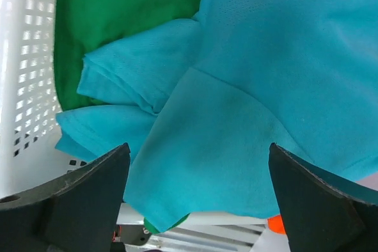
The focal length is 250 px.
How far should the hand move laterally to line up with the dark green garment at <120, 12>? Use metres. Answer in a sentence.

To be in line with the dark green garment at <120, 12>, the fingertips should slide 0.059 m to the left.

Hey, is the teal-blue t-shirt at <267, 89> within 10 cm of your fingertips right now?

yes

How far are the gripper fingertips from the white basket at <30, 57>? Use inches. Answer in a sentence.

The straight-line distance between the gripper tips and the white basket at <30, 57> is 5.5 in.

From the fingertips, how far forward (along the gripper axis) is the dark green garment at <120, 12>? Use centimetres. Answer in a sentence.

The along-axis distance from the fingertips to the dark green garment at <120, 12> works out to 10.0 cm.

